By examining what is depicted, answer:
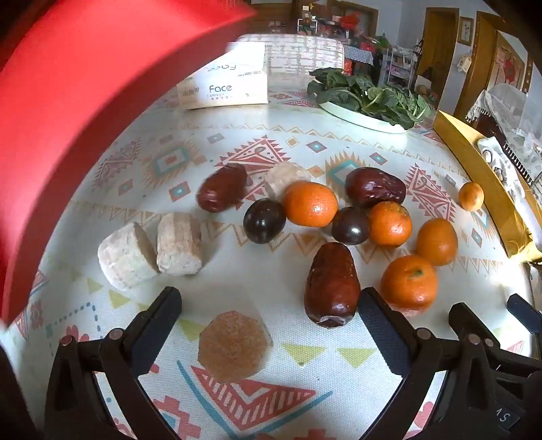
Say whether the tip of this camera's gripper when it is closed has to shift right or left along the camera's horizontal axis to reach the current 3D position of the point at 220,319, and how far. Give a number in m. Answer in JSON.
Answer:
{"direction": "left", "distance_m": 0.022}

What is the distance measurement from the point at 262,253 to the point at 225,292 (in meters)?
0.034

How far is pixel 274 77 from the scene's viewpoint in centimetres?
39.8

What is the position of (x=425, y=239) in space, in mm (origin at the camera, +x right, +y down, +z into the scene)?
(103, 8, 110)

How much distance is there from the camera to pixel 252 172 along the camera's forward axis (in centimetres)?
17.7

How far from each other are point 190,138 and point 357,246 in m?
0.213

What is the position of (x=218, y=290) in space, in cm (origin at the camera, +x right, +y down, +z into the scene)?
(-3.0, 3.7, 11.5)

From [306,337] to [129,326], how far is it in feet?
0.285

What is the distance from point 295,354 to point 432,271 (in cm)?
8.7

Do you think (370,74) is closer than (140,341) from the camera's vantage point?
No

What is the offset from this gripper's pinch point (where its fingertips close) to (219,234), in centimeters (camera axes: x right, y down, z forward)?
(-3.4, -3.1, 0.9)

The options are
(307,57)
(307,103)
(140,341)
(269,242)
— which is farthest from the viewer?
(307,57)

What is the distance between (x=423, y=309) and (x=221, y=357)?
0.105 metres

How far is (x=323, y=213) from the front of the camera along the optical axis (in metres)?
0.118

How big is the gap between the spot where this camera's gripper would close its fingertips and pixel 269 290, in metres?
0.015

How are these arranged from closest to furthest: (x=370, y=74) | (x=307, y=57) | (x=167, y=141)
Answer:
(x=167, y=141), (x=307, y=57), (x=370, y=74)

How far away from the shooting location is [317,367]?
0.089 meters

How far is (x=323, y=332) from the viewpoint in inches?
3.97

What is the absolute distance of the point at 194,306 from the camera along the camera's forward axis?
0.358 feet

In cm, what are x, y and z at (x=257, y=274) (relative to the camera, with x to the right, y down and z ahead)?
(-0.8, 2.8, 12.2)

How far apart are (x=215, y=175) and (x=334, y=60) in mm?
768

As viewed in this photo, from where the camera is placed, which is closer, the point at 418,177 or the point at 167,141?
the point at 418,177

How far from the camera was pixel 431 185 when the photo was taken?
0.176m

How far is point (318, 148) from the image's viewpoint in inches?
7.96

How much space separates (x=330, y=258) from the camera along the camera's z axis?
10.2 cm

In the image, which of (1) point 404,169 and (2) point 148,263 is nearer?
(2) point 148,263

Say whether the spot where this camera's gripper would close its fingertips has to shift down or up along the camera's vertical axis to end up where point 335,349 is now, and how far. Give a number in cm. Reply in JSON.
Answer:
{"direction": "down", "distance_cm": 3.0}
